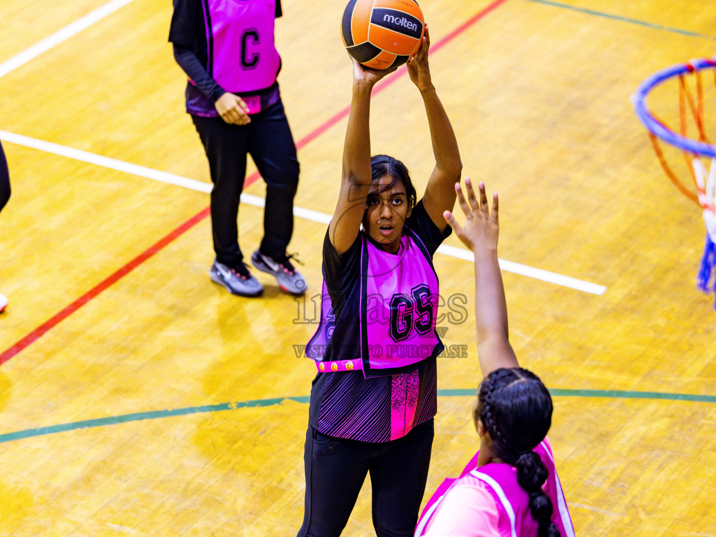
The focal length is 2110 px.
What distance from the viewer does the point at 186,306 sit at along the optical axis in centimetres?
1217

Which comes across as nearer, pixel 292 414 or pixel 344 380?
pixel 344 380

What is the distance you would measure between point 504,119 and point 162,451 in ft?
19.4

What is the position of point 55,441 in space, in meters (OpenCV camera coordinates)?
(-1.47, 0.84, 10.27)

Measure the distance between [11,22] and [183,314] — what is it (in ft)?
22.4

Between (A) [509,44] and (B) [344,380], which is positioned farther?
(A) [509,44]

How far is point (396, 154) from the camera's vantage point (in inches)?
573

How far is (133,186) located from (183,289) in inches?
72.6

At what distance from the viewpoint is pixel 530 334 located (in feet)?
38.2

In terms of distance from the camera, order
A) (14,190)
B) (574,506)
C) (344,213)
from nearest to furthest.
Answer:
(344,213) → (574,506) → (14,190)

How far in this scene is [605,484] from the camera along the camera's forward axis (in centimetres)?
972

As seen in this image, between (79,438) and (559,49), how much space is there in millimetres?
7787

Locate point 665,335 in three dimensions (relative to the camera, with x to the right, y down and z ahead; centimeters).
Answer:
(169, 37, 1154)

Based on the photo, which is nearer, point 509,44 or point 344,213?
point 344,213

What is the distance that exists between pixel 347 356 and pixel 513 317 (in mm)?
4904

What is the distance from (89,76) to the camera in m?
16.6

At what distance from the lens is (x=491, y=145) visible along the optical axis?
48.4 feet

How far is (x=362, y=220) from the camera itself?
6.92m

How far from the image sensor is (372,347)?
6961mm

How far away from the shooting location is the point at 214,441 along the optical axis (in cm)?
1026

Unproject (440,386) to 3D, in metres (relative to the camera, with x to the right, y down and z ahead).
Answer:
(0.43, 0.62, 10.97)

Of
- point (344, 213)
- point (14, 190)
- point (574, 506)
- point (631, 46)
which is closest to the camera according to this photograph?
point (344, 213)

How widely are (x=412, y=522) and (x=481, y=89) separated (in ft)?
29.7
